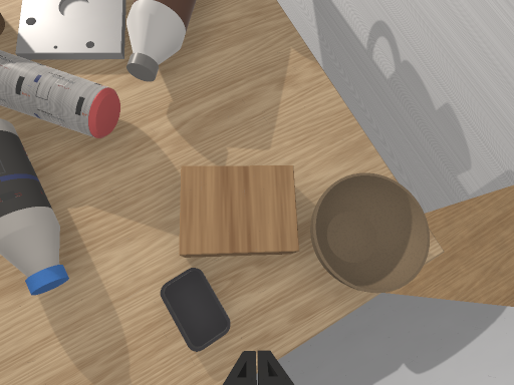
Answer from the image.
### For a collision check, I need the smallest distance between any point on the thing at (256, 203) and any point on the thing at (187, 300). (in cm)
1cm

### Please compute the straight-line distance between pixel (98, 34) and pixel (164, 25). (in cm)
9cm

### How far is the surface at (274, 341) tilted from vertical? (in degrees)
90 deg

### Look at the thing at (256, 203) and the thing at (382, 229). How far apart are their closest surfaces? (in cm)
1cm

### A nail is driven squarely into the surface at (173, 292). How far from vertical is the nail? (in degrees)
0 deg

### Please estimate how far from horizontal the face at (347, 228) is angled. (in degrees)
0 deg

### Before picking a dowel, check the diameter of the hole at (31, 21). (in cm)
1cm

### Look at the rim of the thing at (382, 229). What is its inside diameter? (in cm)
10cm

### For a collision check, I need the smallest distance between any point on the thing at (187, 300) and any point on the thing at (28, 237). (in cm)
8cm

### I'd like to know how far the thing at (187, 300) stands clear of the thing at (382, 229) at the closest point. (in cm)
10cm

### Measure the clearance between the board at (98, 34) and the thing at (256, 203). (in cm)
16cm

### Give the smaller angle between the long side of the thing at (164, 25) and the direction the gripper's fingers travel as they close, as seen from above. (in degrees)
77 deg

